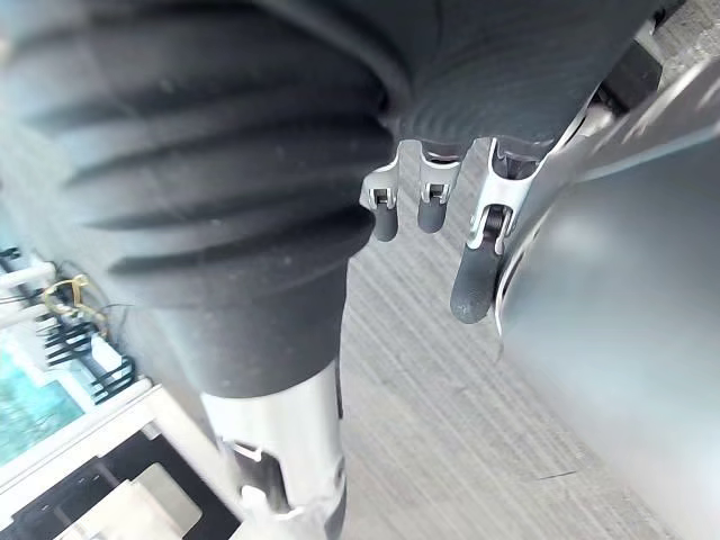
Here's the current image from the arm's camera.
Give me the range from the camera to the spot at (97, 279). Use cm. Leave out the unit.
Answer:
120.7
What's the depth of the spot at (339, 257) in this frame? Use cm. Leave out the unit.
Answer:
6.3
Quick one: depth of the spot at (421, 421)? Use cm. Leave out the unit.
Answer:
83.0
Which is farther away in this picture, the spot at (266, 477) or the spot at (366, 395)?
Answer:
spot at (366, 395)
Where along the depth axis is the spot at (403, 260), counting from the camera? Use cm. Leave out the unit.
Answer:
65.4
